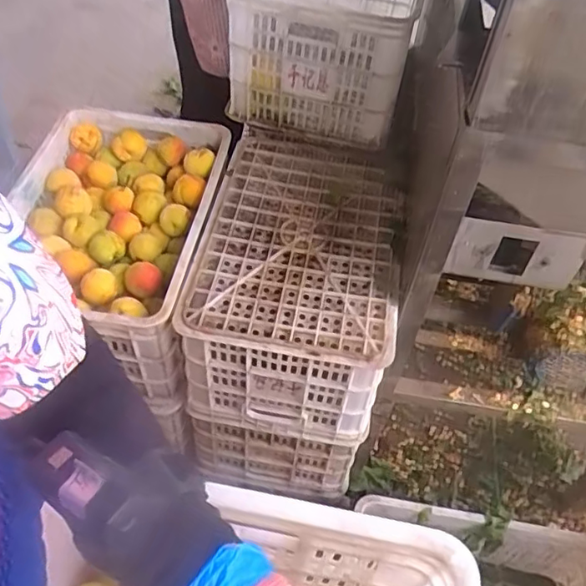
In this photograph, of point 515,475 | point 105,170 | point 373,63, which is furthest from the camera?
point 515,475

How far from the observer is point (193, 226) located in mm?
1015

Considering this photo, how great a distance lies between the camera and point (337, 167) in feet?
3.72

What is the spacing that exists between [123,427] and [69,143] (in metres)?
1.01

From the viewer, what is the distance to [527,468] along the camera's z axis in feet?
4.87

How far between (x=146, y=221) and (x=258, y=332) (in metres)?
0.36

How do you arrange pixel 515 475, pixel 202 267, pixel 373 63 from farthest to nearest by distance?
pixel 515 475 → pixel 373 63 → pixel 202 267

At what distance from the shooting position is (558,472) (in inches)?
57.30

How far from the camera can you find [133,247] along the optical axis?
104.3 cm

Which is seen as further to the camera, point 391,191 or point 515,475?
point 515,475

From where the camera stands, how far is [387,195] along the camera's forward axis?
3.552 ft

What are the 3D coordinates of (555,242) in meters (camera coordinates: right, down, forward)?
(0.378, -0.073, 0.832)

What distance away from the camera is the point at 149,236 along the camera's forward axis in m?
1.07

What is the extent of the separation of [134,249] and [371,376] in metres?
0.48

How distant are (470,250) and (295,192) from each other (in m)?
0.38

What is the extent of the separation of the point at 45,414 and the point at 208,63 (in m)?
1.08

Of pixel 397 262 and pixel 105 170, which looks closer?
pixel 397 262

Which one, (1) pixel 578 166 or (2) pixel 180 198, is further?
(2) pixel 180 198

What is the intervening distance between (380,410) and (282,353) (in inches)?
30.35

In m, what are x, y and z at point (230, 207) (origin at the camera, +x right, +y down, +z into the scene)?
(-0.114, -0.157, 1.056)

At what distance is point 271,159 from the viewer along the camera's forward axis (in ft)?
3.77

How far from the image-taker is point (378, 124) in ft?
3.62

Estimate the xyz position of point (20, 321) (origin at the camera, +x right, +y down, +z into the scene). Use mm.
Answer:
(-136, 14, 289)
